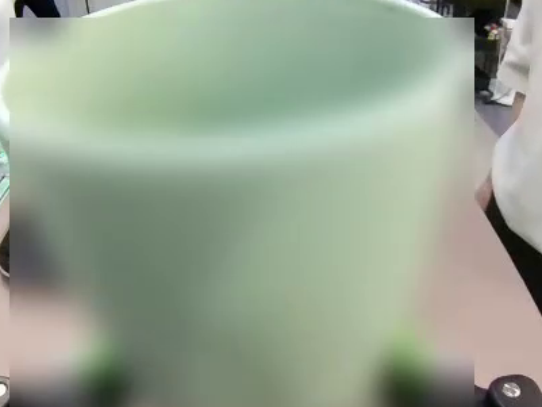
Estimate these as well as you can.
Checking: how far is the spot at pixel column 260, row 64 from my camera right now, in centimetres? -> ~11 centimetres
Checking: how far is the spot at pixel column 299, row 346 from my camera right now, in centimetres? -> ~7 centimetres
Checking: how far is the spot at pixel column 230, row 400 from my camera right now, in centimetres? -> ~8 centimetres
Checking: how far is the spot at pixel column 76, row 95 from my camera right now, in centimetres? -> ~10 centimetres
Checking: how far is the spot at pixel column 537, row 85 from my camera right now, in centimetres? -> ~60 centimetres
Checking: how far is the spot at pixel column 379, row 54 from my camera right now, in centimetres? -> ~10 centimetres
